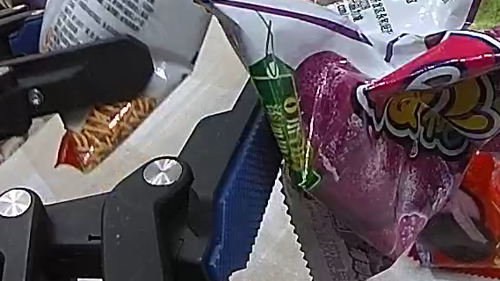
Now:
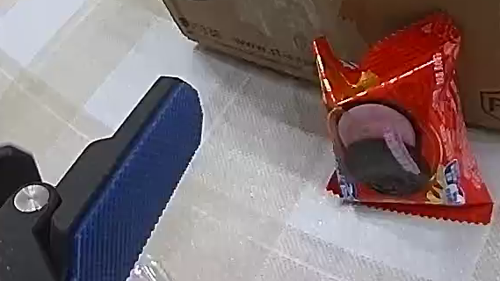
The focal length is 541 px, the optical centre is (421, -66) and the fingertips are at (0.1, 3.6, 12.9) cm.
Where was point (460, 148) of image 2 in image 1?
out of view
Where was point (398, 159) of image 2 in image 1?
[466, 230]
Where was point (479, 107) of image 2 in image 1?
out of view
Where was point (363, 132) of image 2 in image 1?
[432, 208]
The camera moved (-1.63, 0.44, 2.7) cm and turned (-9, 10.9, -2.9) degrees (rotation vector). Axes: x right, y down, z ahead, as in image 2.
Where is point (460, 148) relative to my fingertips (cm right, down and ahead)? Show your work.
Same point in image 1: out of view, so can't triangulate
Estimated depth ≈ 18.8 cm
Right of the camera ≈ 1.4 cm
Down from the camera ≈ 7.9 cm
Offset = (right, down, depth) - fingertips = (1.4, 7.9, 18.8) - (0.1, 3.6, 12.9) = (1.3, 4.3, 5.9) cm
If I closed now, would that point be between the fingertips? no
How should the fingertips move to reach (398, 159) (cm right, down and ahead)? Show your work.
Same point in image 1: (466, 230)
Lens distortion: too large to triangulate
Estimated depth ≈ 17.8 cm
Right of the camera ≈ -0.8 cm
Down from the camera ≈ 7.9 cm
Offset = (right, down, depth) - fingertips = (-0.8, 7.9, 17.8) - (0.1, 3.6, 12.9) = (-0.9, 4.3, 4.9) cm
If I closed now, would that point be between the fingertips? no
